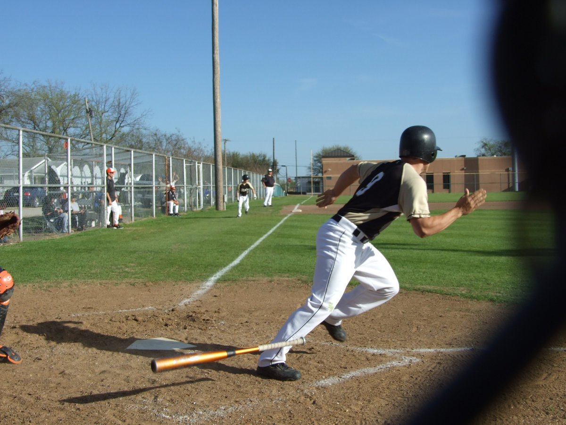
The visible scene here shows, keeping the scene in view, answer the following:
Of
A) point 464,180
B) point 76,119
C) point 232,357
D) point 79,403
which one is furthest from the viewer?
point 464,180

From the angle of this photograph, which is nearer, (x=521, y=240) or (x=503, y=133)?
(x=503, y=133)

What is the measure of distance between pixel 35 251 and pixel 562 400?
9.97m

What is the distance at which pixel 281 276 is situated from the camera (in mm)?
7727

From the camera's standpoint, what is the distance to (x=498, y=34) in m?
3.66

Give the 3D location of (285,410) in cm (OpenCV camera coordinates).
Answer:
(1, 127, 317)

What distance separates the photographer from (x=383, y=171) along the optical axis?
3771 mm

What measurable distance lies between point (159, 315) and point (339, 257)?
2.61 meters

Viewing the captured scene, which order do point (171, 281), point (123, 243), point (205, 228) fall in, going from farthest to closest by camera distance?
1. point (205, 228)
2. point (123, 243)
3. point (171, 281)

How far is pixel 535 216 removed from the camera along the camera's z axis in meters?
4.50

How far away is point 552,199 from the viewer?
13.6ft

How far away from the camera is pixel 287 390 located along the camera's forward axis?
3.51m

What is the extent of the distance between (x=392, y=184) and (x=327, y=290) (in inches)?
36.6

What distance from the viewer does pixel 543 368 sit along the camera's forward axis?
151 inches

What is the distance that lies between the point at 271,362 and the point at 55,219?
37.4 ft

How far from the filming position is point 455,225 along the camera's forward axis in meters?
16.9

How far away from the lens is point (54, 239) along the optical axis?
12.4m

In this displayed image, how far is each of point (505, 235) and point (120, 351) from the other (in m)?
11.9

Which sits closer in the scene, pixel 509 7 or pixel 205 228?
pixel 509 7

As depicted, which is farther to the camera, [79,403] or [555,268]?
[555,268]

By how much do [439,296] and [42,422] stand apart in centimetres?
488

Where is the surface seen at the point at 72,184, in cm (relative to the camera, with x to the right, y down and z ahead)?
(-591, -77, 1388)

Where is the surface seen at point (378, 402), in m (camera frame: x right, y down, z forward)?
(0.63, 1.26, 3.27)
